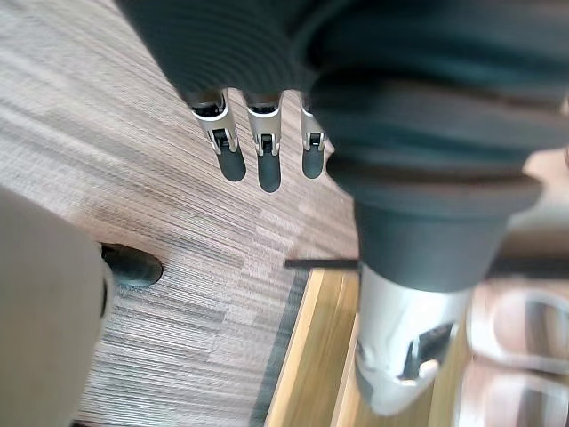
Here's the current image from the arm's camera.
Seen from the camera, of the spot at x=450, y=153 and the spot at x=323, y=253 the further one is the spot at x=323, y=253.
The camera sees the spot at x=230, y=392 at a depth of 58.3 centimeters.
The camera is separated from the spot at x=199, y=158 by 59.3 centimeters.
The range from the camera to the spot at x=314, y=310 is 58.2 centimeters.
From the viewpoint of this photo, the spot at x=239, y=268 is 62.1 centimeters away.
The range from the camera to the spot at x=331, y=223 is 77.3 centimeters.
